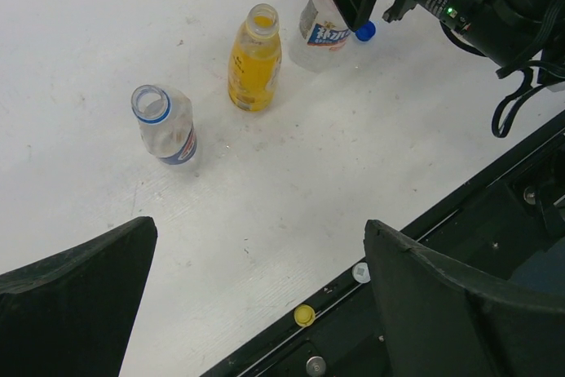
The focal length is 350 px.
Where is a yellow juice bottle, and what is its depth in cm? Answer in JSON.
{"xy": [254, 58], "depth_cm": 35.8}
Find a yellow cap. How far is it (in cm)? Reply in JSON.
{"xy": [305, 315], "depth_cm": 51.6}
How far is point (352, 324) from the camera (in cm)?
52.2
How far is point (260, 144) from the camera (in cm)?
52.8
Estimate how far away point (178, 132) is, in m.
0.33
